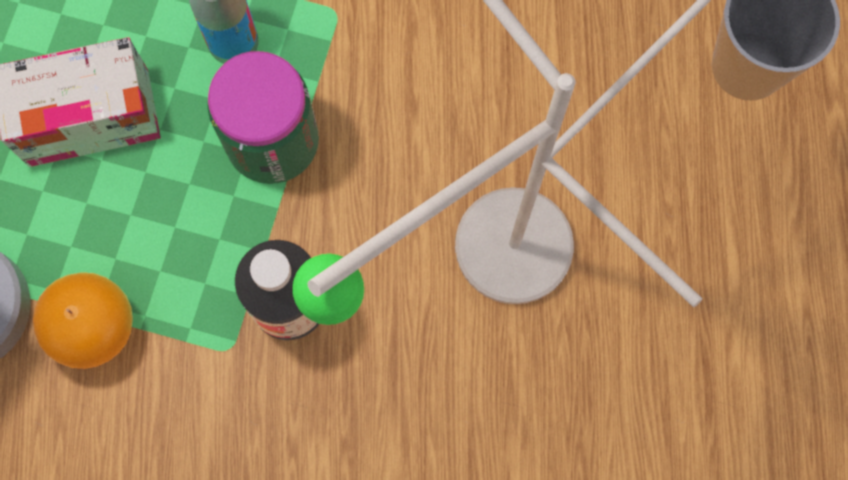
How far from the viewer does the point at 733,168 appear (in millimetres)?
1112

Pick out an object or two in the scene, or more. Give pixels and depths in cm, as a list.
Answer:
- jar (263,117): 99.7 cm
- cup (771,43): 93.5 cm

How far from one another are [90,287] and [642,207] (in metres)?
0.486

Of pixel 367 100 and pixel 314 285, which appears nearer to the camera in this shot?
pixel 314 285

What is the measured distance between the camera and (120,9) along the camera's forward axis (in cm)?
114.6

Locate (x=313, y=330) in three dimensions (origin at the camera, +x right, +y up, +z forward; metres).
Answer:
(-0.097, -0.079, 1.076)

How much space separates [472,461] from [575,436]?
0.300 ft

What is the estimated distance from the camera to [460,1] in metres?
1.150

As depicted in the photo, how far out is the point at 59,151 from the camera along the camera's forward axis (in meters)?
1.089

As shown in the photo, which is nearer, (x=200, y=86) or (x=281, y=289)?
(x=281, y=289)

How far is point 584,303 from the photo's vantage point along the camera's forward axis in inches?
42.62

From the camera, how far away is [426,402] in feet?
3.482

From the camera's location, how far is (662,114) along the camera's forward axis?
112.4 cm

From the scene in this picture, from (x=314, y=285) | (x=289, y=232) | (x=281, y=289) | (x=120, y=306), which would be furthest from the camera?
(x=289, y=232)

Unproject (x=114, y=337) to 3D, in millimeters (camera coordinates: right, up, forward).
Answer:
(-257, -81, 1017)

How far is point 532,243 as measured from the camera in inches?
42.55

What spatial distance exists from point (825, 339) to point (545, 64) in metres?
0.503

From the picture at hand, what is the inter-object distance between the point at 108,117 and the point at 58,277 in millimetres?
155
